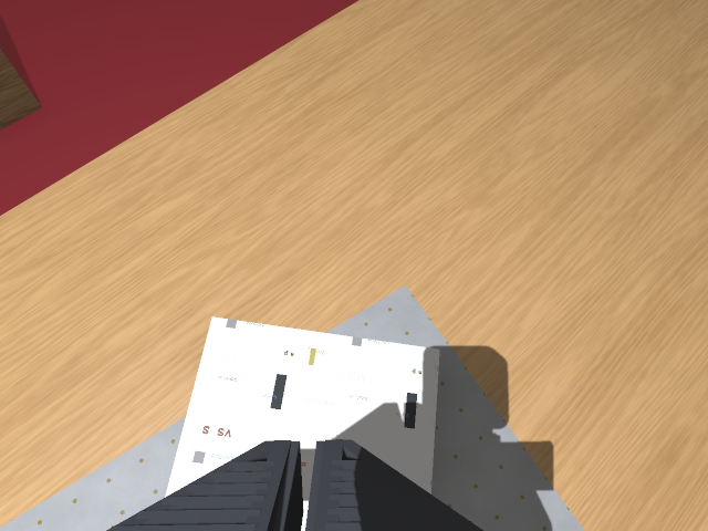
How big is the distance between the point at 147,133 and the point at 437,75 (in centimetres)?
28.0

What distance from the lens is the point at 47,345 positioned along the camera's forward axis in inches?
14.63

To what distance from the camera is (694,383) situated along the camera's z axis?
388 millimetres

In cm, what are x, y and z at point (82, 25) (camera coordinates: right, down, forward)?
(-88.4, -78.0, 165.8)

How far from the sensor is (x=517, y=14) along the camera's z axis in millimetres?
547

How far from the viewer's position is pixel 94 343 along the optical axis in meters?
0.374

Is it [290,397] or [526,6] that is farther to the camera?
[526,6]

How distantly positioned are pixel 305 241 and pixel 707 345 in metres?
0.329

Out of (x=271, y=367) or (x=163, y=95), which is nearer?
(x=271, y=367)

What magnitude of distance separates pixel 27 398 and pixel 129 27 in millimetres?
1656

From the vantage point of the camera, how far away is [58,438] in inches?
13.62

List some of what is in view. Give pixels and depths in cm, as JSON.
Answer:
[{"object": "book", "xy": [308, 399], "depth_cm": 34.5}]

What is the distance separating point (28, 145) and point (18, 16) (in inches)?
21.22

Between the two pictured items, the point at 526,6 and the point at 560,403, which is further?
the point at 526,6

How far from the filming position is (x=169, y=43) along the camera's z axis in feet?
5.405

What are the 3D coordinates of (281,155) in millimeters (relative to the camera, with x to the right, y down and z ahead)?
(-65, -98, 454)

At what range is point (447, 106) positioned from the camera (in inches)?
19.22

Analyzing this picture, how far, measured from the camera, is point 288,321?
39.0cm
